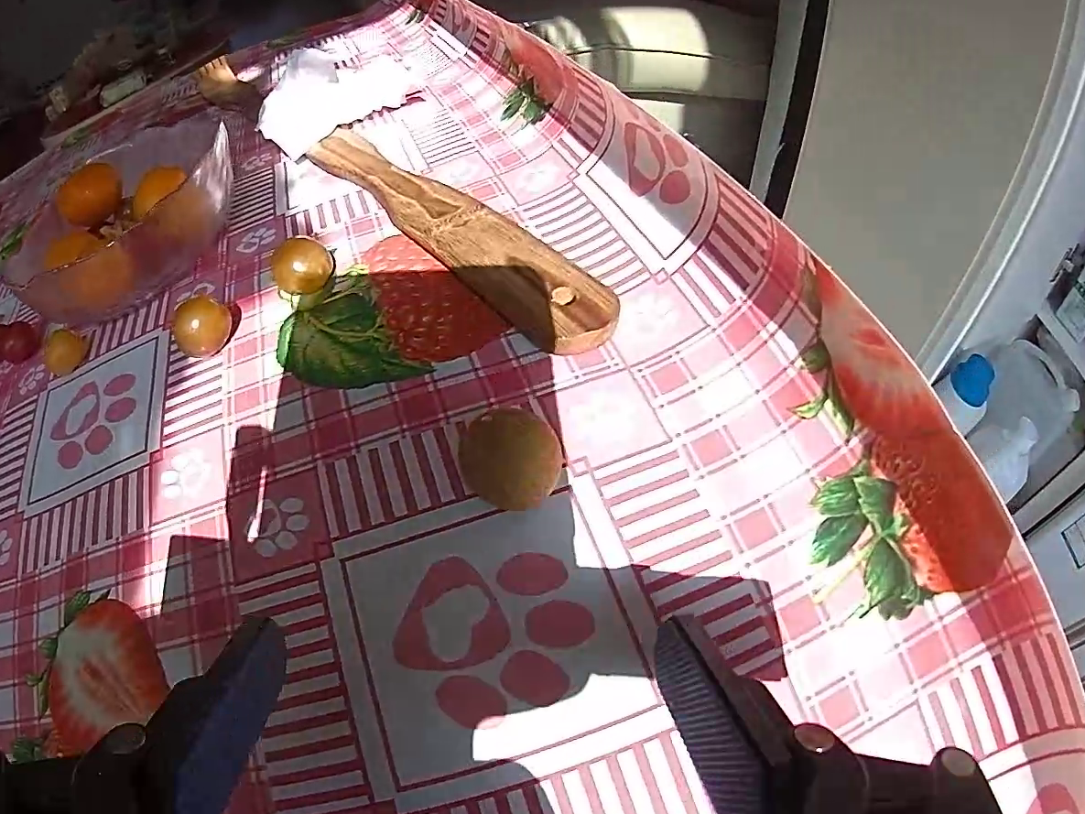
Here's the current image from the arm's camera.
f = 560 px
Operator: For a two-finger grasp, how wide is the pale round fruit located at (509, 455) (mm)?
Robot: About 25 mm.
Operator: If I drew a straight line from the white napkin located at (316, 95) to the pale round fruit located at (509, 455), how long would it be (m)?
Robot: About 0.242 m.
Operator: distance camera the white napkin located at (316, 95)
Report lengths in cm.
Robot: About 24.1 cm.
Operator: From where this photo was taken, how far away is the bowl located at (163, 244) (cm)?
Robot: About 18.8 cm.
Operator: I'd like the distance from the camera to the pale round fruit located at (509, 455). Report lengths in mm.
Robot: About 132 mm.
